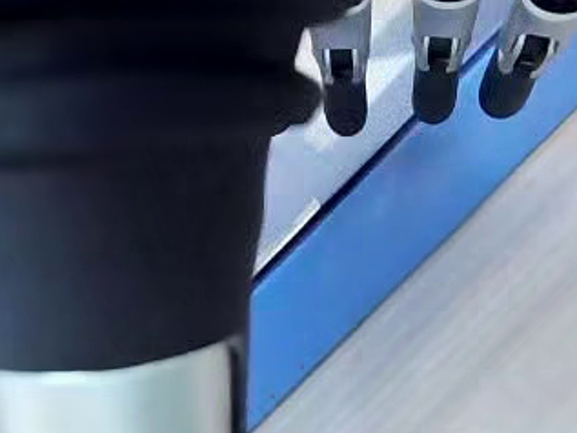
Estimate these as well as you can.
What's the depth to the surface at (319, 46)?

5.6 inches.

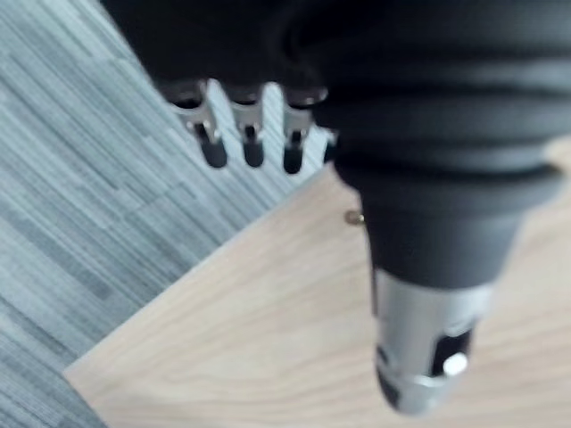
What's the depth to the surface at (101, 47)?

35.8 inches.

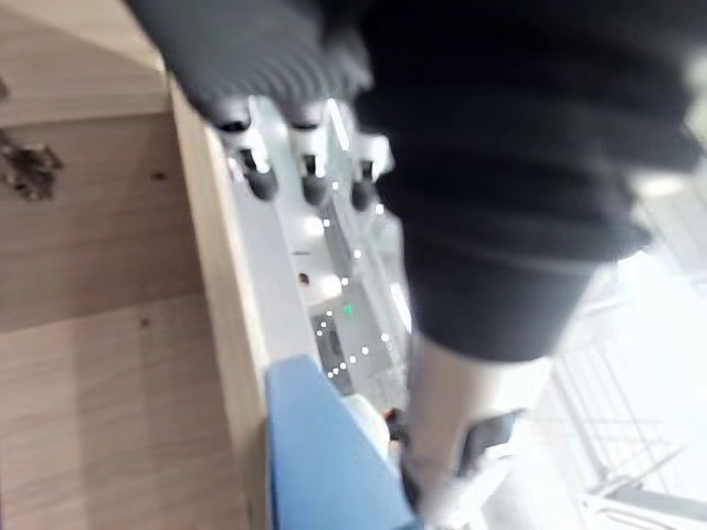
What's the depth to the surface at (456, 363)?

2.5 inches.

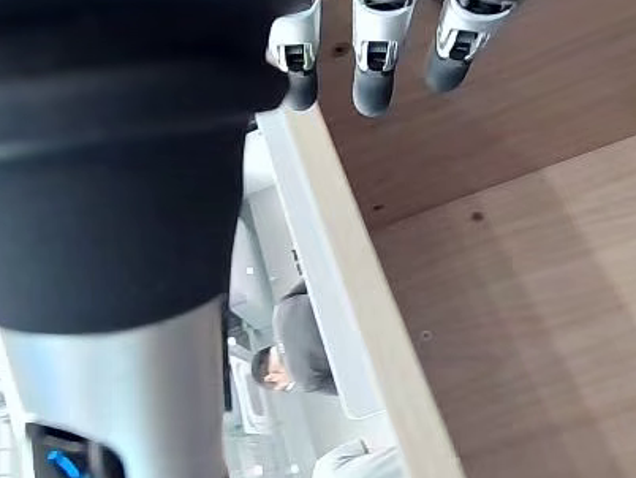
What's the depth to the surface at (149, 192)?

2.4 inches.

